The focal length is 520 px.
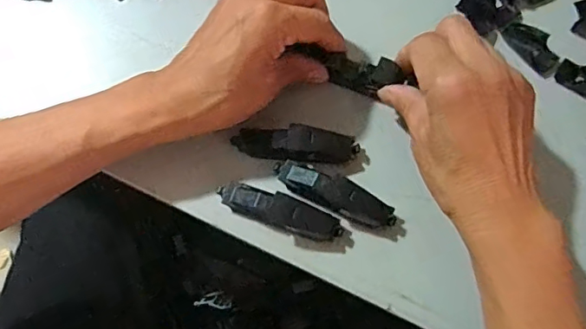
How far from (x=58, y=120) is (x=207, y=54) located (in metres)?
0.099

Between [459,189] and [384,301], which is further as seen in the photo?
[384,301]

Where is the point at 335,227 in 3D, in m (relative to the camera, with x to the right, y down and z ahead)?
(0.027, 0.039, 0.327)

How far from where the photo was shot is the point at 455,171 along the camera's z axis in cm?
27.8

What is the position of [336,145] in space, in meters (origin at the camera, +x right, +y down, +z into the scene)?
(0.028, -0.013, 0.339)

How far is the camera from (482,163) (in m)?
0.272

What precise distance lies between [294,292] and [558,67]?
31.7 centimetres

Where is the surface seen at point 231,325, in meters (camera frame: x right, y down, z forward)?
(-0.062, 0.165, 0.533)

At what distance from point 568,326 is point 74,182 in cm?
29.0

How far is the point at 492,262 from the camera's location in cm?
27.0

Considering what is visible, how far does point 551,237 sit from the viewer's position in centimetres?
26.8

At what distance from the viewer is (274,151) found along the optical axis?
1.104 feet

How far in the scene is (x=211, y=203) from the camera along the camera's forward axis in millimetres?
339

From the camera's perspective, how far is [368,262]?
33.1 centimetres

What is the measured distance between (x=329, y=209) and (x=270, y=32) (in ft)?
0.366

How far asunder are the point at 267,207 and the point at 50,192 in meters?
0.137

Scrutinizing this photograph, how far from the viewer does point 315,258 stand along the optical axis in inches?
13.04

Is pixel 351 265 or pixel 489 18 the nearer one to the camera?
pixel 351 265

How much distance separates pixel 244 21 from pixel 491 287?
7.69 inches

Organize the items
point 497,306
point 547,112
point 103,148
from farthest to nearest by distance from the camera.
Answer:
point 547,112 > point 103,148 > point 497,306

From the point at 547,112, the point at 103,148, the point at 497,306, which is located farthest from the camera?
the point at 547,112

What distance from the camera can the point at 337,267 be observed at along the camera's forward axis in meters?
0.330

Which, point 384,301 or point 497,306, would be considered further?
point 384,301
